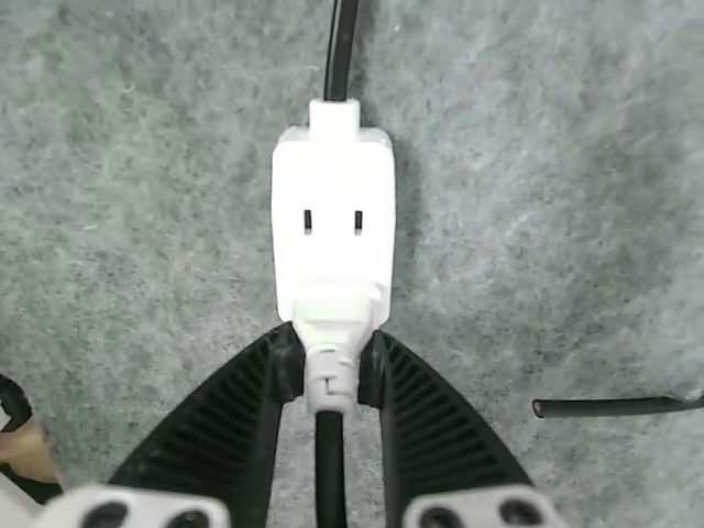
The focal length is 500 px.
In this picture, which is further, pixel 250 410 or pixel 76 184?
pixel 76 184

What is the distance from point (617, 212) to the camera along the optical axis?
5.65 inches

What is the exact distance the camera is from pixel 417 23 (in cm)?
11.8

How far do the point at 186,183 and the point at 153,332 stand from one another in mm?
54

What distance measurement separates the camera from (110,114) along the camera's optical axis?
0.13 metres

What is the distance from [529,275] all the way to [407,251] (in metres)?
0.04

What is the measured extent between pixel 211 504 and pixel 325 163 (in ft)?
0.26

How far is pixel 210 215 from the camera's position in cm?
14.0

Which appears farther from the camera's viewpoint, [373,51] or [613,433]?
[613,433]

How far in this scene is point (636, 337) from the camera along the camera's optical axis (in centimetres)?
16.1

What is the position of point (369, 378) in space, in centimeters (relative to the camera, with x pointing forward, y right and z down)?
(11.9, 0.5, 2.8)

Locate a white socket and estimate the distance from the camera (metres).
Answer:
(331,215), 0.130 metres

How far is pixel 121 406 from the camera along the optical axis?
171mm

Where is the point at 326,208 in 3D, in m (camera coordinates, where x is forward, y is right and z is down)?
(0.129, -0.005, -0.013)

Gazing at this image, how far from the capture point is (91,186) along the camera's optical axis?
13.8 cm

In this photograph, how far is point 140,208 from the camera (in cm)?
14.1

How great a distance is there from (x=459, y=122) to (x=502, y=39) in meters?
0.02

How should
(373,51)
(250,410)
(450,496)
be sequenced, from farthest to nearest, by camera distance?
(373,51), (250,410), (450,496)

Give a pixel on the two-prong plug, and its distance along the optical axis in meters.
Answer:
(330, 319), 0.125 meters
